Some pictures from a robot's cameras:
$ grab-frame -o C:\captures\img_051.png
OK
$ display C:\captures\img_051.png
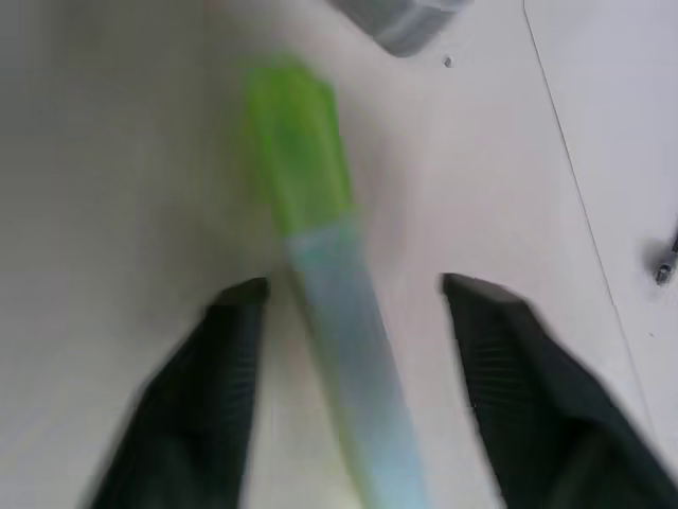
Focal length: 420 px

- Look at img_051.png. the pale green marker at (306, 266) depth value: 3.7 inches
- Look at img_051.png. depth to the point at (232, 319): 2.9 inches
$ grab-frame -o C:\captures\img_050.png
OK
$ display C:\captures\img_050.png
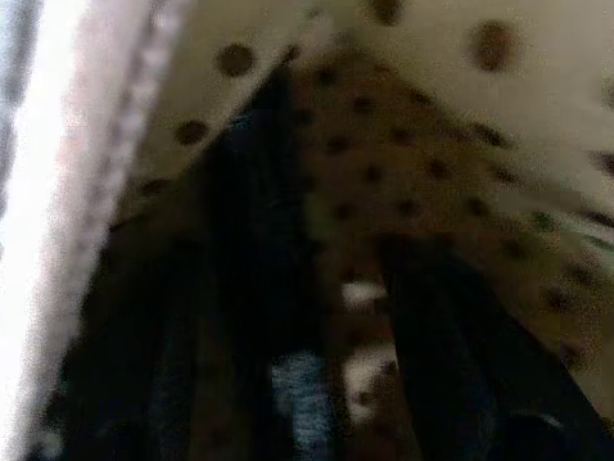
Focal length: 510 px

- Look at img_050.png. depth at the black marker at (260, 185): 3.6 inches
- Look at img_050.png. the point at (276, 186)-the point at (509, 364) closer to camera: the point at (509, 364)
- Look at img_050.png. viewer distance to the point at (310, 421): 3.8 inches
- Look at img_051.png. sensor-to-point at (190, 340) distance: 2.8 inches
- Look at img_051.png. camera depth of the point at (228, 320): 2.9 inches
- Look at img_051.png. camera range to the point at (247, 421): 3.0 inches
